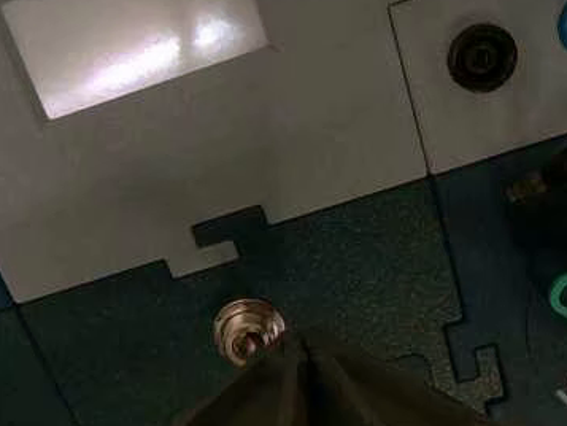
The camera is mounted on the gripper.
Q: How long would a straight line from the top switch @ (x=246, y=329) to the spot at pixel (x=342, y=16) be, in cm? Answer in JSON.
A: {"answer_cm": 7.2}
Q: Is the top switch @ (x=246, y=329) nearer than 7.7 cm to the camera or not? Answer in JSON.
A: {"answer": false}
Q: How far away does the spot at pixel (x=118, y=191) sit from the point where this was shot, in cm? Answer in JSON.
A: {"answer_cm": 14.9}
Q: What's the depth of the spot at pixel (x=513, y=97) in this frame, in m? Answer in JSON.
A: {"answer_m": 0.147}
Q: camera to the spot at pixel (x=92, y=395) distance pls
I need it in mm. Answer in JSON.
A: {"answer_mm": 165}
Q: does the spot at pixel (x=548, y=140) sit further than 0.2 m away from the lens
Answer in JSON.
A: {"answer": false}
